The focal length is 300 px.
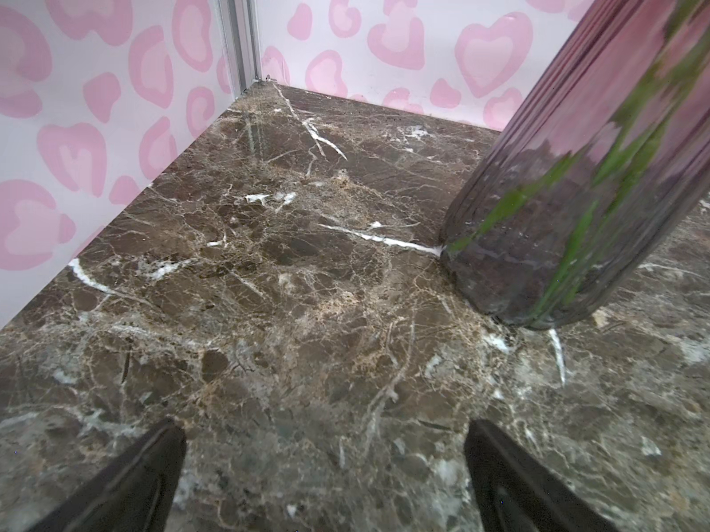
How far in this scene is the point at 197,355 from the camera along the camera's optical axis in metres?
0.168

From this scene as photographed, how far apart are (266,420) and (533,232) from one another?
0.167 m

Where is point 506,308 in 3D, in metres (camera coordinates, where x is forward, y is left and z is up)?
(0.192, -0.090, -0.024)

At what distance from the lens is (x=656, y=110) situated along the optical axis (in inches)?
4.76

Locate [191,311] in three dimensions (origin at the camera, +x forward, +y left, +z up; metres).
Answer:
(0.183, 0.107, -0.028)

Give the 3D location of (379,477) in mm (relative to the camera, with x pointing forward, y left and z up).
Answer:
(147, -11, -97)

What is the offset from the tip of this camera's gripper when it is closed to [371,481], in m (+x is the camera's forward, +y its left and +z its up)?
(0.051, -0.017, -0.048)

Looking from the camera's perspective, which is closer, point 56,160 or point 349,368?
point 349,368

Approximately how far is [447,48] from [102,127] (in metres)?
0.360

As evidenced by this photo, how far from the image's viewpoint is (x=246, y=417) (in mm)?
153

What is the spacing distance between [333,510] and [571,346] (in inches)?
6.75

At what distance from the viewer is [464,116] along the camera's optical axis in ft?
1.285

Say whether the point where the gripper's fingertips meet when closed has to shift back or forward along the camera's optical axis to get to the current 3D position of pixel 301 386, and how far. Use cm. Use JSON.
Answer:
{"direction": "forward", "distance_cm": 7.2}

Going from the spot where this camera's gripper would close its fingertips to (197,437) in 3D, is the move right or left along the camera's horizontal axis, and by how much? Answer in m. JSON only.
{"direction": "left", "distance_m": 0.071}

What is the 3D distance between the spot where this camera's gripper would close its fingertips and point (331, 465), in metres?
0.067

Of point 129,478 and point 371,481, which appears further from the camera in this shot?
point 371,481

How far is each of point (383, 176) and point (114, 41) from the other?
25.6cm

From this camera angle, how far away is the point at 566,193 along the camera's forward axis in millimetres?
148

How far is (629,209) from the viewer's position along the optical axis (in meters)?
0.145

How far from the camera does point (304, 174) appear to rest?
0.277 metres

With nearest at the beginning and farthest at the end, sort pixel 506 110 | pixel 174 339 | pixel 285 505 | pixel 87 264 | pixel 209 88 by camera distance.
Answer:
pixel 285 505
pixel 174 339
pixel 87 264
pixel 209 88
pixel 506 110

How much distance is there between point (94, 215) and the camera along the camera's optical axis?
249 millimetres

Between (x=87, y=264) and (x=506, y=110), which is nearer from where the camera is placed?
(x=87, y=264)

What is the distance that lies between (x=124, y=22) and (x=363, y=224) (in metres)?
0.262

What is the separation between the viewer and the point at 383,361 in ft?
0.596

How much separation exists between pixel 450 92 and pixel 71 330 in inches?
16.83

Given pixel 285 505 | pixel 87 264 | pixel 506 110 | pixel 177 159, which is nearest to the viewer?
pixel 285 505
